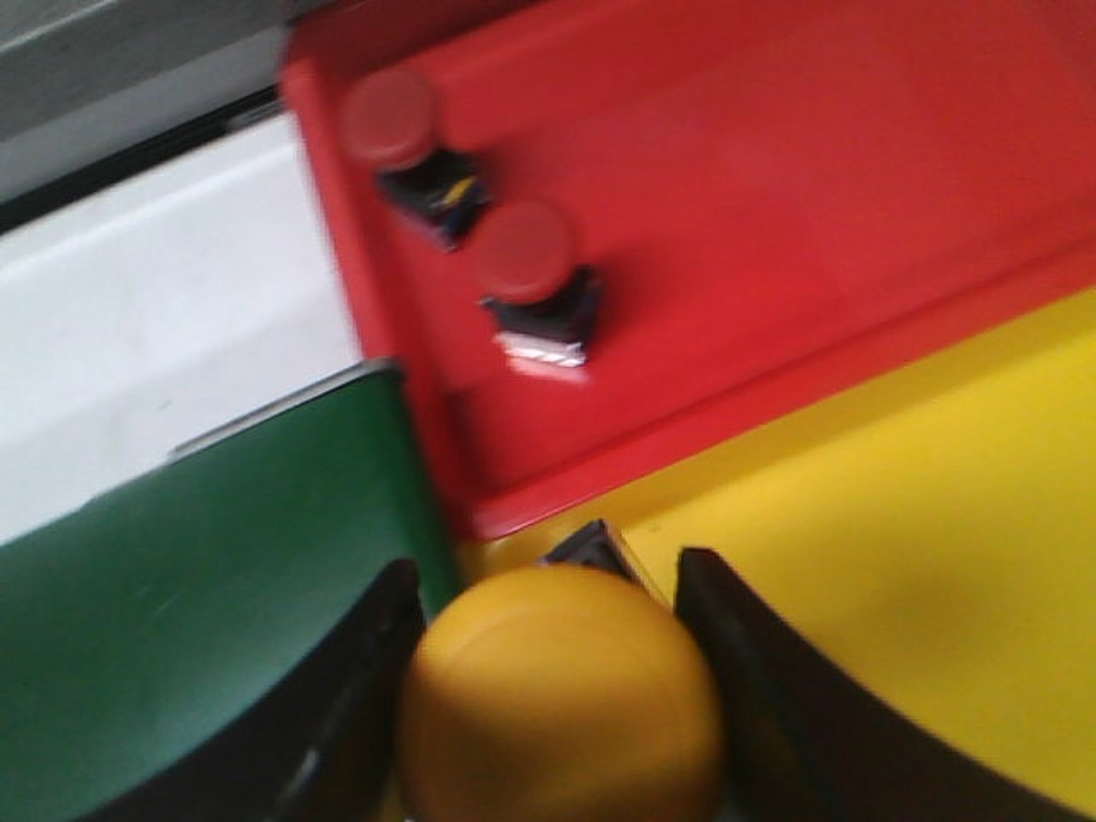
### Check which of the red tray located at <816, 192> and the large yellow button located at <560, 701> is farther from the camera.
The red tray.

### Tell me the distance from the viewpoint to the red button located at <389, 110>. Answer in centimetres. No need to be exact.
Estimated at 31 centimetres.

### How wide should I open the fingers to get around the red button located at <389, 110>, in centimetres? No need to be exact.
About 4 centimetres across.

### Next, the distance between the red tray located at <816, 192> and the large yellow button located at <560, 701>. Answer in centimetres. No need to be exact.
Best guess: 31 centimetres.

